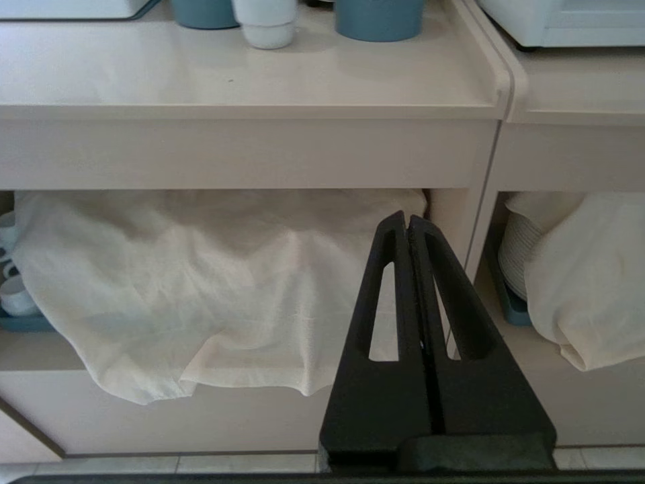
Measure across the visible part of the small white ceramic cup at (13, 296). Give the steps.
Actual size ≈ 7.0 cm
Edges: (5, 281), (24, 315)
Size in the image = √((24 - 5)² + (315 - 281)²) = 39 px
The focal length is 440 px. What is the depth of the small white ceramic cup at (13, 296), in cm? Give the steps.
Distance = focal length × actual size / size in the image = 440 × 7.0 / 39 = 79.0 cm
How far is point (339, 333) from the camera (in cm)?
75.4
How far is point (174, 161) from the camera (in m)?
0.462
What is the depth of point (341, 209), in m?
0.743
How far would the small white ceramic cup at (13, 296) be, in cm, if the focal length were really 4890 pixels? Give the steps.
Distance = focal length × actual size / size in the image = 4890 × 7.0 / 39 = 877.7 cm
